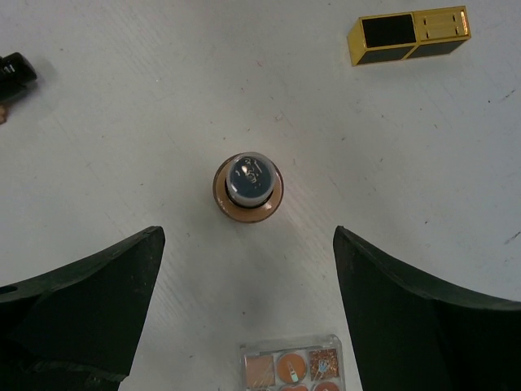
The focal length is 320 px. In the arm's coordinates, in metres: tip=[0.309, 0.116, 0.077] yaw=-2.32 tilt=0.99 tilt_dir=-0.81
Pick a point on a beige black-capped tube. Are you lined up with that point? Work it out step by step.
Beige black-capped tube: pixel (248, 188)
Spot straight below the gripper: (242, 234)
Offset right in the picture ≈ -0.001 m
Offset up in the picture ≈ 0.018 m
Picture right, in the arm's axes = (cos(yaw), sin(yaw)) = (cos(-2.32), sin(-2.32)) = (-0.681, -0.732)
Picture up, in the arm's axes = (-sin(yaw), cos(yaw)) = (0.732, -0.681)
Move = offset right * picture right + offset up * picture up = -0.001 * (-0.681, -0.732) + 0.018 * (0.732, -0.681) = (0.014, -0.012) m
Target = tip + move = (0.309, 0.116) + (0.014, -0.012) = (0.323, 0.104) m
Distance to move = sqrt(0.014^2 + (-0.012)^2) = 0.018 m
Lined up (within 0.02 m)? 0.018 < 0.02, so yes
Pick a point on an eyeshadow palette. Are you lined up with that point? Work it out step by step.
Eyeshadow palette: pixel (293, 368)
Spot straight below the gripper: (242, 234)
Offset right in the picture ≈ 0.034 m
Offset up in the picture ≈ -0.087 m
Picture right, in the arm's axes = (cos(yaw), sin(yaw)) = (cos(-2.32), sin(-2.32)) = (-0.681, -0.732)
Picture up, in the arm's axes = (-sin(yaw), cos(yaw)) = (0.732, -0.681)
Move = offset right * picture right + offset up * picture up = 0.034 * (-0.681, -0.732) + (-0.087) * (0.732, -0.681) = (-0.087, 0.034) m
Target = tip + move = (0.309, 0.116) + (-0.087, 0.034) = (0.222, 0.150) m
Distance to move = sqrt((-0.087)^2 + 0.034^2) = 0.093 m
Lined up (within 0.02 m)? 0.093 >= 0.02, so no
